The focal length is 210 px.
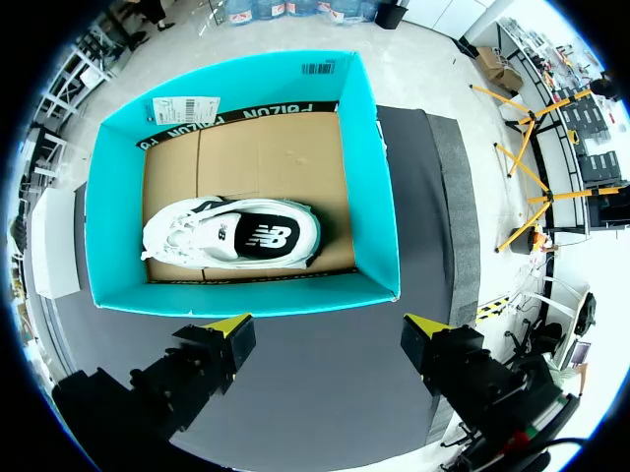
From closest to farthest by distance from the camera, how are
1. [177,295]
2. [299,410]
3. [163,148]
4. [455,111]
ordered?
1. [177,295]
2. [163,148]
3. [299,410]
4. [455,111]

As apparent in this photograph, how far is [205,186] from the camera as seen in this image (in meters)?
0.294

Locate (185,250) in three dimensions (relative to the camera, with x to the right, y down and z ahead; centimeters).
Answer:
(-18.1, 1.0, 21.5)

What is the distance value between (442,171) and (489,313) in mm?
1598

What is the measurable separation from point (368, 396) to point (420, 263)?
30.0 cm

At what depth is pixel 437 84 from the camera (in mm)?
1168

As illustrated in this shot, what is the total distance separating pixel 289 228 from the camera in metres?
0.268

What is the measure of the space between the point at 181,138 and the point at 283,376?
1.601 feet

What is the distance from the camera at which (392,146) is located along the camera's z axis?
0.333 metres

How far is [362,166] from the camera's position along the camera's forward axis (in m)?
0.231

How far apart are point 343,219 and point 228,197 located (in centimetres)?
18.8

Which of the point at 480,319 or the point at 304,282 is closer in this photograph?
the point at 304,282

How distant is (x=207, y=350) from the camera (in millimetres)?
60

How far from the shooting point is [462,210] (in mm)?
356

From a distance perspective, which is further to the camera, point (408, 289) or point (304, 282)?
point (408, 289)

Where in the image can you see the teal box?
[247, 298]

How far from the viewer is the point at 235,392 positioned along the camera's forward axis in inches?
12.18

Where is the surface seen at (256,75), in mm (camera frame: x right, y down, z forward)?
(-93, -214, 189)
